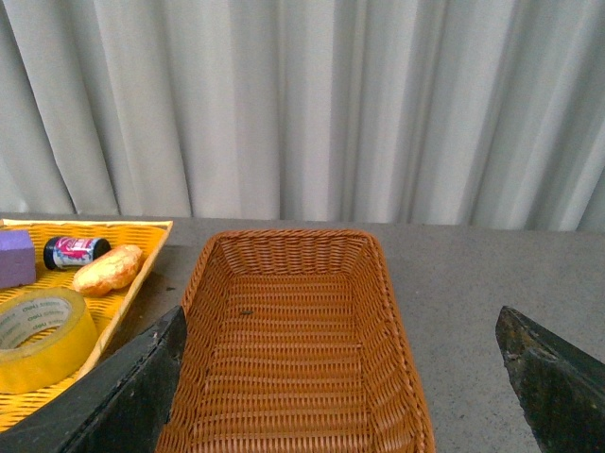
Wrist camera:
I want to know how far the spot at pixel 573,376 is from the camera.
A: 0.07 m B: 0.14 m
A: 0.07 m

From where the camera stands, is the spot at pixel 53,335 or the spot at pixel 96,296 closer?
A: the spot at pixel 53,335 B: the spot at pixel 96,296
A: the spot at pixel 53,335

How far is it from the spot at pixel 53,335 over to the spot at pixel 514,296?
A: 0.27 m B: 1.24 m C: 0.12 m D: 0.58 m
D: 0.58 m

